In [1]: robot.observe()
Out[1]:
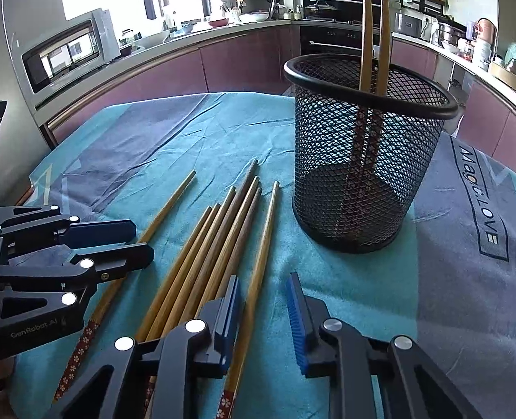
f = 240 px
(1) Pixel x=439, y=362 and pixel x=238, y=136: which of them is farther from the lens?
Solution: Pixel x=238, y=136.
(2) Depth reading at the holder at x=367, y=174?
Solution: 3.8 in.
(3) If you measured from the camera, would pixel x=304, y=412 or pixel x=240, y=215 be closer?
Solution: Pixel x=304, y=412.
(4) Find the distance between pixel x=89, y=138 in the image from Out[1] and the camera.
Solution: 12.2 in.
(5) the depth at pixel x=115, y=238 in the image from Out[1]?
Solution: 5.8 in.
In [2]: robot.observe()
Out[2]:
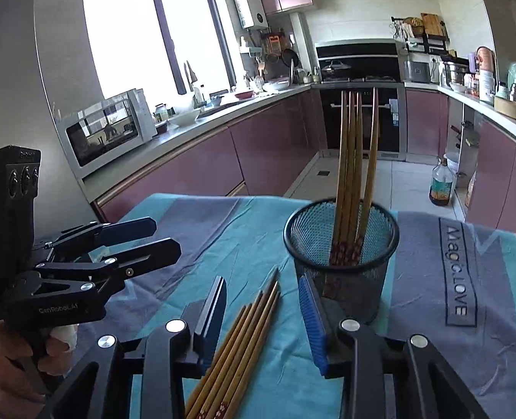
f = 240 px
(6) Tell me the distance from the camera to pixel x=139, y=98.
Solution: 32.0 in.
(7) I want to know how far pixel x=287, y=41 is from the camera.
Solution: 88.6 in.
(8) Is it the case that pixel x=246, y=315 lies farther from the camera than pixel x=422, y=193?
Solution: No.
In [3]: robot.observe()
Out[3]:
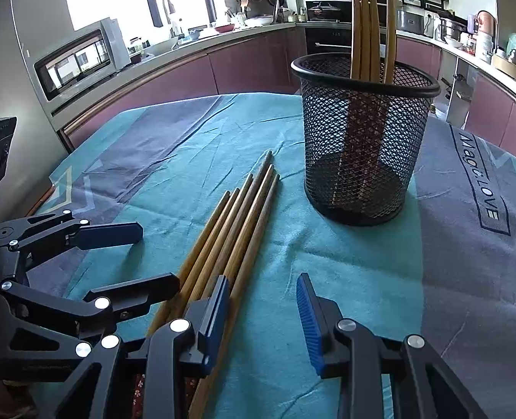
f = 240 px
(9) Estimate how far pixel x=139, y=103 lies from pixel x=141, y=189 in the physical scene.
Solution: 24.3 in.
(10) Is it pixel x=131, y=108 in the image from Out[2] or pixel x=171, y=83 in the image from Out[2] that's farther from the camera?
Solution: Pixel x=171, y=83 in the image from Out[2].
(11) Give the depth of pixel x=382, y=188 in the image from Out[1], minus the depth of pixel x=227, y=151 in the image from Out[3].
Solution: -5.4 in.
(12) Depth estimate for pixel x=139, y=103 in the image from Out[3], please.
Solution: 25.8 in.
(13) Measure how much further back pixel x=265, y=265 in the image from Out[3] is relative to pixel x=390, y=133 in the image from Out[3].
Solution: 1.6 in.
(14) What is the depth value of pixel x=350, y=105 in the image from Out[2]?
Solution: 7.5 in.
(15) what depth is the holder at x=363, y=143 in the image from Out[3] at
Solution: 4.3 in.
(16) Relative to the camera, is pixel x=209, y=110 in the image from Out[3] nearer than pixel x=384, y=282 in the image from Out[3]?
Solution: No.
